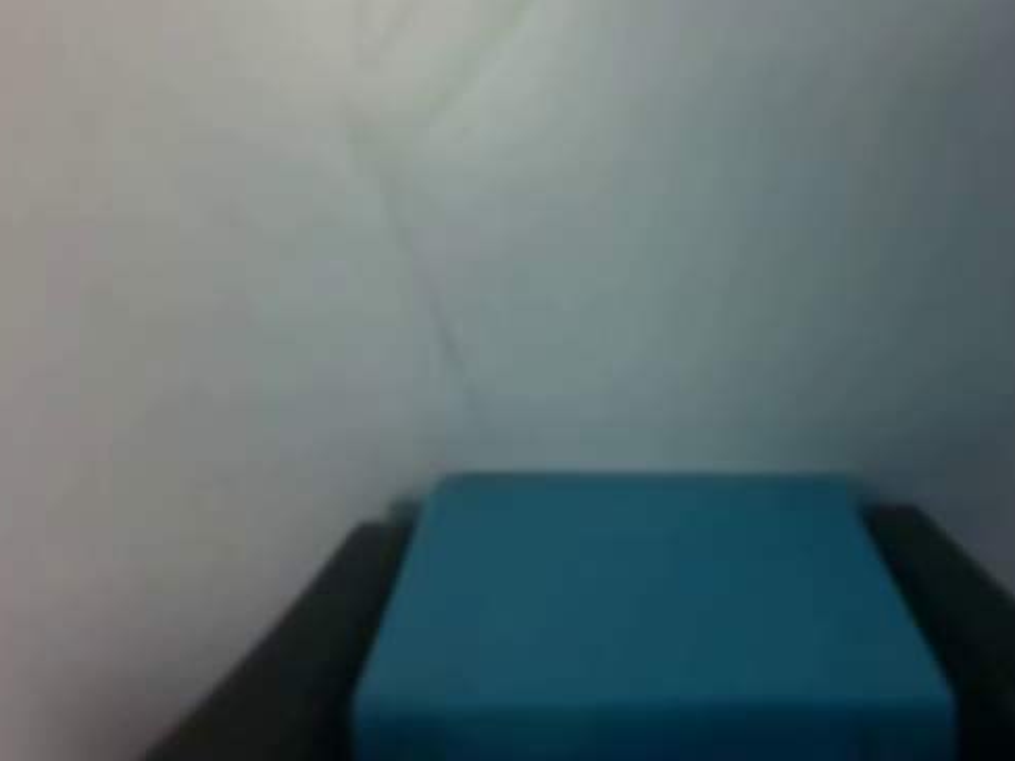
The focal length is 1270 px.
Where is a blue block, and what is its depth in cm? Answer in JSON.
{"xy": [576, 616], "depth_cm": 10.3}
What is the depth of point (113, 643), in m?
0.126
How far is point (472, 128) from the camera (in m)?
0.116
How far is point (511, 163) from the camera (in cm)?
11.6
